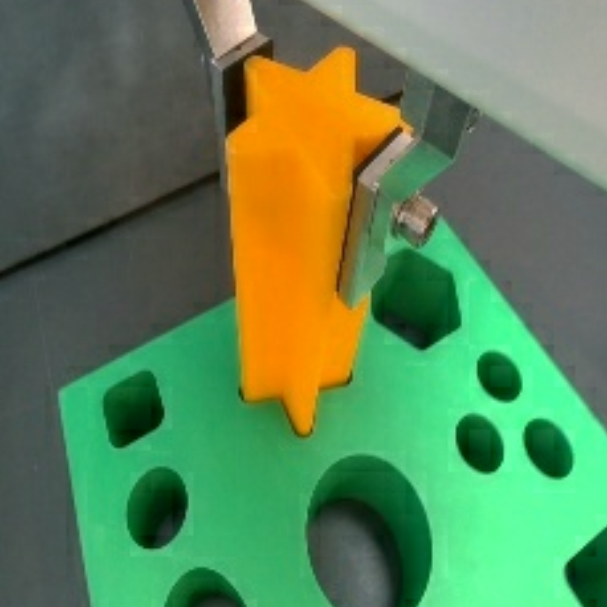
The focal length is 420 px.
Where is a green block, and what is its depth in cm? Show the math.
Position in the image: (491, 481)
Opposite edges: (64, 433), (605, 433)
Span in the image = 605 − 64 = 541 px
Physical span ≈ 25.6 cm
Distance = focal length × physical span / span in the image = 420 × 25.6 / 541 = 19.9 cm
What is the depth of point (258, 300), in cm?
15.4
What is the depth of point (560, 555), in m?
0.170
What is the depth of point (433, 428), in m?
0.196
